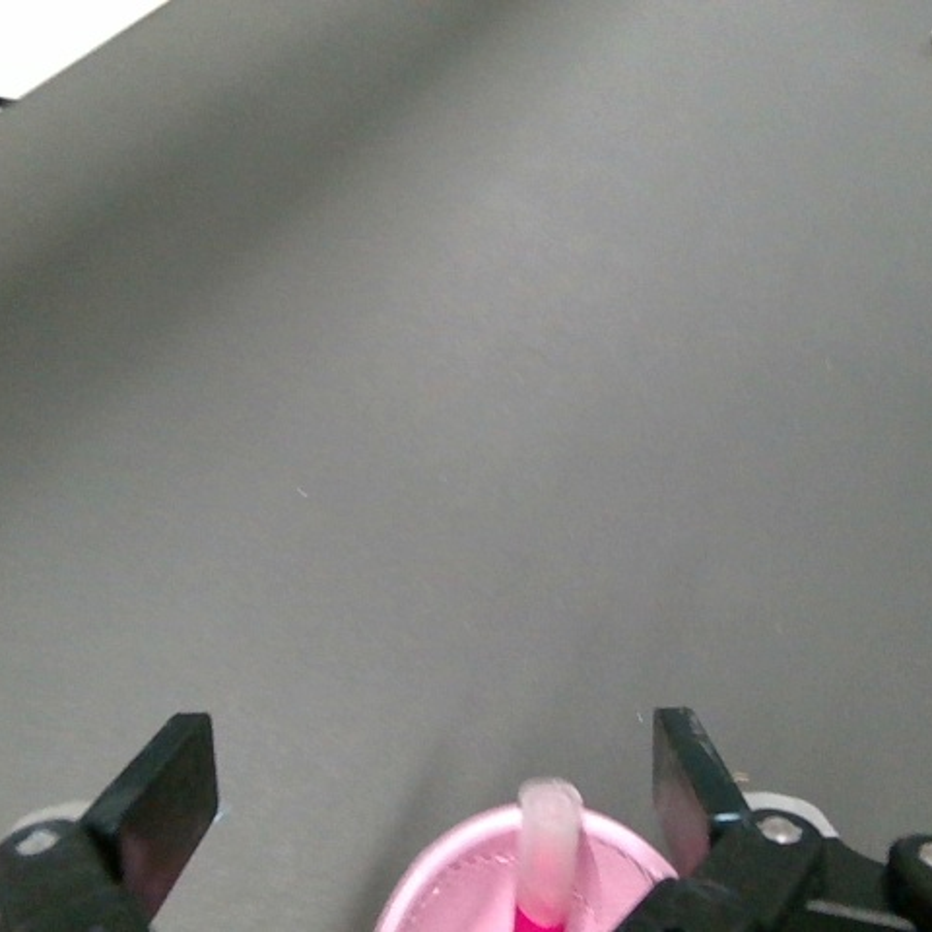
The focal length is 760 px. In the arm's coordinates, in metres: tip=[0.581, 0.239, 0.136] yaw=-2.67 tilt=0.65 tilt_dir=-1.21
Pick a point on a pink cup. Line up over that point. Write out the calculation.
Pink cup: at (459, 884)
Going straight down, the gripper lands at: (428, 833)
Gap right in the picture ≈ 0.011 m
Gap up in the picture ≈ -0.018 m
Picture right, in the arm's axes = (cos(yaw), sin(yaw)) = (cos(-2.67), sin(-2.67)) = (-0.891, -0.454)
Picture up, in the arm's axes = (-sin(yaw), cos(yaw)) = (0.454, -0.891)
Move = gap right · picture right + gap up · picture up = 0.011 · (-0.891, -0.454) + (-0.018) · (0.454, -0.891) = (-0.018, 0.011) m
New position = tip + move = (0.581, 0.239) + (-0.018, 0.011) = (0.563, 0.250) m
Length of the move = √((-0.018)² + 0.011²) = 0.021 m
Lined up already (within 0.02 m)? 0.021 ≥ 0.02, so no
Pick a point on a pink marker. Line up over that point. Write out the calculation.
Pink marker: at (544, 837)
Going straight down, the gripper lands at: (428, 833)
Gap right in the picture ≈ 0.037 m
Gap up in the picture ≈ -0.007 m
Picture right, in the arm's axes = (cos(yaw), sin(yaw)) = (cos(-2.67), sin(-2.67)) = (-0.891, -0.454)
Picture up, in the arm's axes = (-sin(yaw), cos(yaw)) = (0.454, -0.891)
Move = gap right · picture right + gap up · picture up = 0.037 · (-0.891, -0.454) + (-0.007) · (0.454, -0.891) = (-0.036, -0.011) m
New position = tip + move = (0.581, 0.239) + (-0.036, -0.011) = (0.545, 0.228) m
Length of the move = √((-0.036)² + (-0.011)²) = 0.038 m
Lined up already (within 0.02 m)? 0.038 ≥ 0.02, so no
